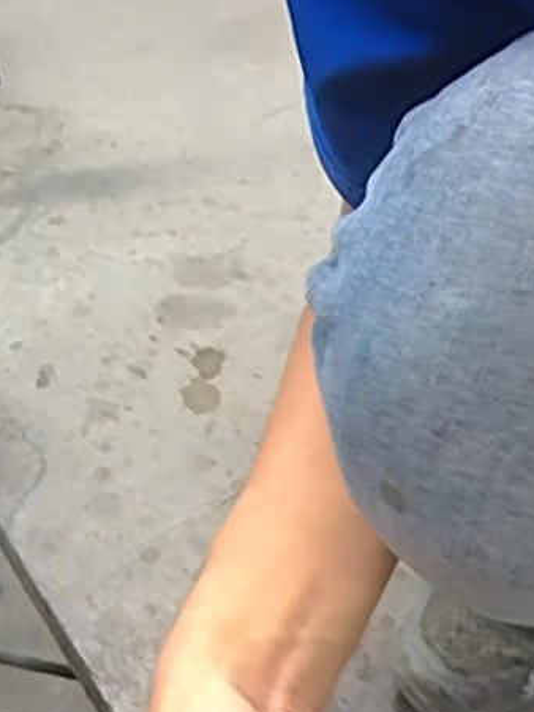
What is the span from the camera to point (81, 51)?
1517 millimetres

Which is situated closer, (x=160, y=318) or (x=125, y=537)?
(x=125, y=537)

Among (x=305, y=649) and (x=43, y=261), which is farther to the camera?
(x=43, y=261)

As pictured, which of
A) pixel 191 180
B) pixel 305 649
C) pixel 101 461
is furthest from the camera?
pixel 191 180

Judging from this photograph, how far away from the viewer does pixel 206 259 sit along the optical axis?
958mm

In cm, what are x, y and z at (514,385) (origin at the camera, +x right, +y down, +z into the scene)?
(4.7, 0.6, 17.8)

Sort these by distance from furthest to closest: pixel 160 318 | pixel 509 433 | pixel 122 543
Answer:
pixel 160 318, pixel 122 543, pixel 509 433

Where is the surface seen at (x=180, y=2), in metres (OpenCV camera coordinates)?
(-0.166, -0.676, 1.717)

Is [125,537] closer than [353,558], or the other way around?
[353,558]

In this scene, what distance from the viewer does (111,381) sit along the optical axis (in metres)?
0.80

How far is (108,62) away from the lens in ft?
4.79

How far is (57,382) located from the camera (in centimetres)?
80.8

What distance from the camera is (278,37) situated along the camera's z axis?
1444 millimetres

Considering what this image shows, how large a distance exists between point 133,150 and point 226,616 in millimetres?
961

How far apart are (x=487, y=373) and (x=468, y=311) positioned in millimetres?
13

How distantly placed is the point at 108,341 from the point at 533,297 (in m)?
0.71

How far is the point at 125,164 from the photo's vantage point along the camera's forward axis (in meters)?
1.15

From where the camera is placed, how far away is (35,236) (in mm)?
1022

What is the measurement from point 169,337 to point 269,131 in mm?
431

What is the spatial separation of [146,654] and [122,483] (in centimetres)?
16.1

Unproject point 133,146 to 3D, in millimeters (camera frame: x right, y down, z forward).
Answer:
(-178, -279, 1190)

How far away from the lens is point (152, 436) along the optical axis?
2.444 ft

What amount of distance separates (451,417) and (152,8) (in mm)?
1681
